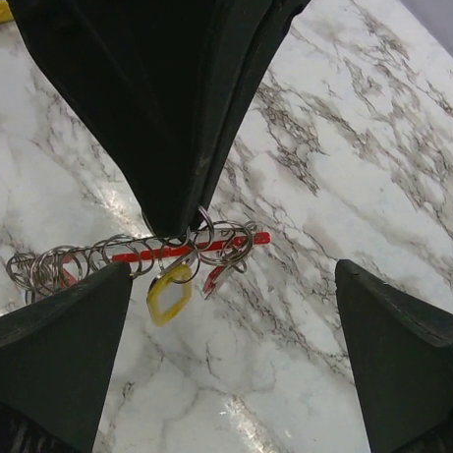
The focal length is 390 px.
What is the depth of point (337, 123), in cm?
46.7
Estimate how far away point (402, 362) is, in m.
0.087
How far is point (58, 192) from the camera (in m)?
0.367
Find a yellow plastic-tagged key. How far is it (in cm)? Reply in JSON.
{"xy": [179, 273], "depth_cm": 14.9}
